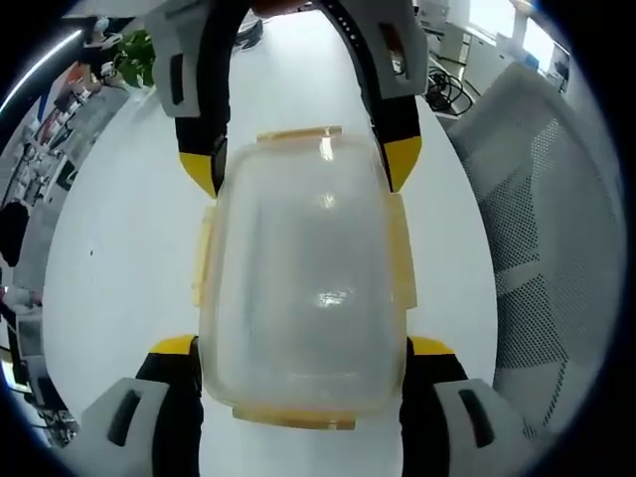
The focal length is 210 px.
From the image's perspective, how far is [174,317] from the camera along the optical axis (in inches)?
7.16

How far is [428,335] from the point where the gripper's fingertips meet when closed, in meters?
0.105

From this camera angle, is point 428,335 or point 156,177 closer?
point 428,335

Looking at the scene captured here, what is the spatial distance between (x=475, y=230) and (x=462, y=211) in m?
0.024

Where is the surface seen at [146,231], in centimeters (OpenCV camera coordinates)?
(-24.0, -1.4, 23.2)

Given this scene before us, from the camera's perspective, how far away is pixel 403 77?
6.1 centimetres

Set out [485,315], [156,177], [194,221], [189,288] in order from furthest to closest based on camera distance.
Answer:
[156,177], [194,221], [189,288], [485,315]

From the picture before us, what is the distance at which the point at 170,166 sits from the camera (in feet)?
0.892

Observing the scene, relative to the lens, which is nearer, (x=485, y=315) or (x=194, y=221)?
(x=485, y=315)

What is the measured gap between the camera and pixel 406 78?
61 mm

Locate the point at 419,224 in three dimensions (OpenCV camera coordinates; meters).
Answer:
(0.099, -0.015, 0.178)

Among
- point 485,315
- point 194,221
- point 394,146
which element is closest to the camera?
point 394,146

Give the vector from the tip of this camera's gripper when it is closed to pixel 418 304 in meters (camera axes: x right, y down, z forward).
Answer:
(0.091, 0.003, 0.030)

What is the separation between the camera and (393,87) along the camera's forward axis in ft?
0.216

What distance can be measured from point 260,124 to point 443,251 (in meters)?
0.280

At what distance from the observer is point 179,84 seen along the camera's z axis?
0.192ft

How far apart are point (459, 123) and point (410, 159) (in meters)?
0.208

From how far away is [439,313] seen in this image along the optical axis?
148 mm

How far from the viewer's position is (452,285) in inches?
6.06

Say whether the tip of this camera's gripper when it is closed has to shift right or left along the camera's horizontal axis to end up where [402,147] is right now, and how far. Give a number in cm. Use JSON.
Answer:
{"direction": "right", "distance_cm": 4.8}

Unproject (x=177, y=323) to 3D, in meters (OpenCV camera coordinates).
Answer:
(-0.146, 0.089, 0.179)

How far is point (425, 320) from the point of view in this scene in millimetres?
149

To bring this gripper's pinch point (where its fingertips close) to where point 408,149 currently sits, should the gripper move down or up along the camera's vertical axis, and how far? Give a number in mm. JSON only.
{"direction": "up", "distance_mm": 98}

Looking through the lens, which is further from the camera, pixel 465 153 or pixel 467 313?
pixel 465 153

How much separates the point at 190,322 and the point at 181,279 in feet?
0.160

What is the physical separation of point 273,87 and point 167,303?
379 mm

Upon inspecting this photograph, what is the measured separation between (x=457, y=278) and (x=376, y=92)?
6.50 inches
